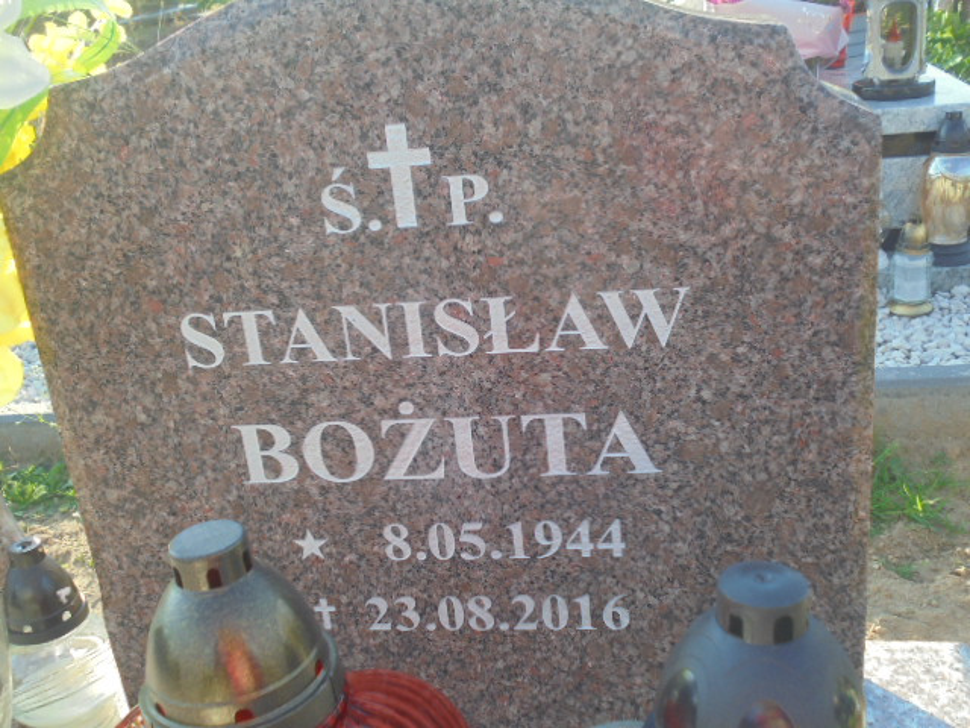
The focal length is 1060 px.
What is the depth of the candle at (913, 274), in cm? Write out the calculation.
Edge pixels: (912, 220), (910, 317)
Physical size ~ 17.4 cm
Size in the image = sqrt((912 - 910)**2 + (317 - 220)**2) = 97 px
Distance = focal length * physical size / size in the image = 1060 * 17.4 / 97 = 190.1 cm
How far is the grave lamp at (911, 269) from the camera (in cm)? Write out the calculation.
Edge pixels: (911, 220), (911, 317)
Physical size ~ 17.4 cm
Size in the image = 317 - 220 = 97 px
Distance = focal length * physical size / size in the image = 1060 * 17.4 / 97 = 190.1 cm
